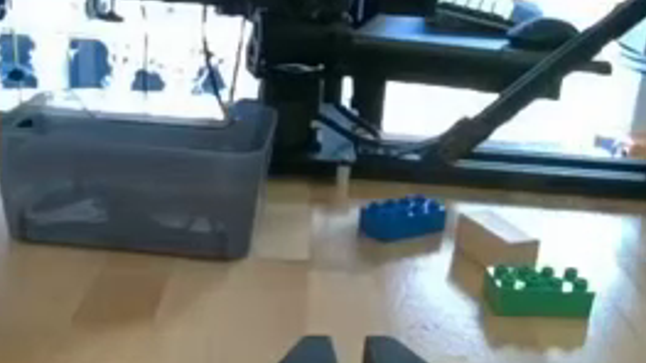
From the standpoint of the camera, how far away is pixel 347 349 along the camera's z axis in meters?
0.473

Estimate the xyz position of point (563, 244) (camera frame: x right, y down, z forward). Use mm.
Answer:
(199, 53, 672)

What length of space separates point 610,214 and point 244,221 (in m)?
0.371

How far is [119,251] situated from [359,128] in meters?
0.330

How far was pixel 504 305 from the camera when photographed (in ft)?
1.760

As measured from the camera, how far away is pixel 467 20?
4.164 ft

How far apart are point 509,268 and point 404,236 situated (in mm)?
119

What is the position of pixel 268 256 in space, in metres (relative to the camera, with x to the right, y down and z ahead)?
(-0.041, 0.056, 0.588)

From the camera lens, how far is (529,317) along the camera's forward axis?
537mm

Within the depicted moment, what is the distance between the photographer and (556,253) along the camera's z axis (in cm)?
64.7

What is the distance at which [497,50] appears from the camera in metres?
1.145

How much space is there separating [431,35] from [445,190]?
494 mm

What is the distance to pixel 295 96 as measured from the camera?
736 mm

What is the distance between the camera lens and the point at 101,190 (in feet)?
1.810

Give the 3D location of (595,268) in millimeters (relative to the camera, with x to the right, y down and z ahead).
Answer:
(210, 69, 627)

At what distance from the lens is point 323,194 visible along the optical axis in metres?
0.730

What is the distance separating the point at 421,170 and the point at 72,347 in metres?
0.423

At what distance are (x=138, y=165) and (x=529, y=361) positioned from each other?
0.285 meters
